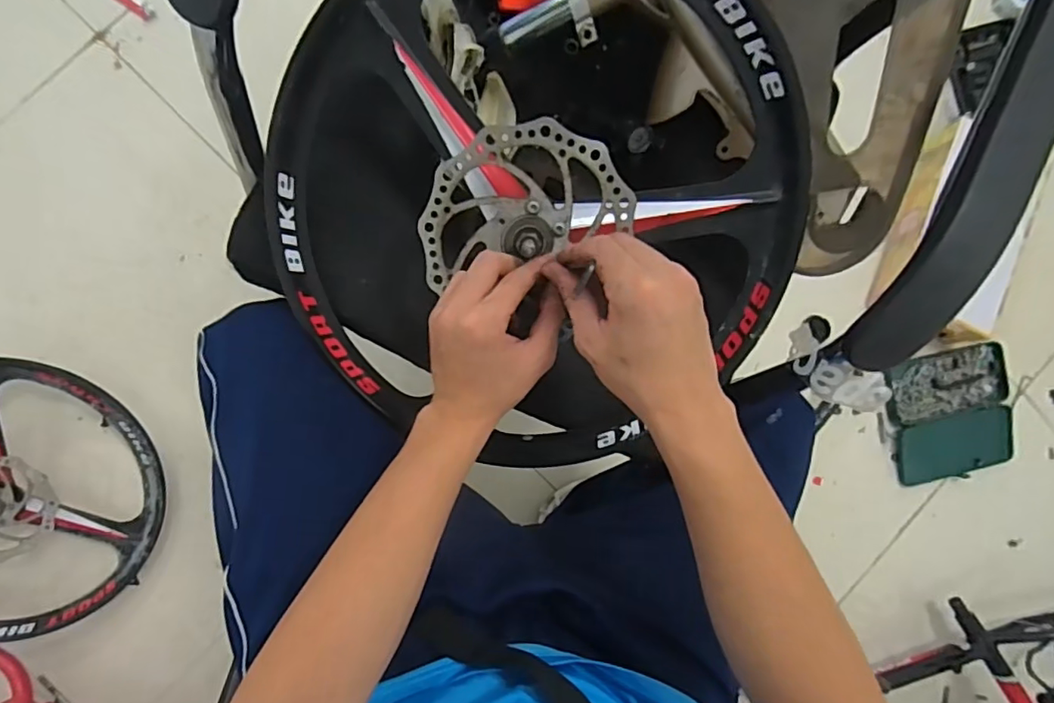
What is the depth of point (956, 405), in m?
1.064
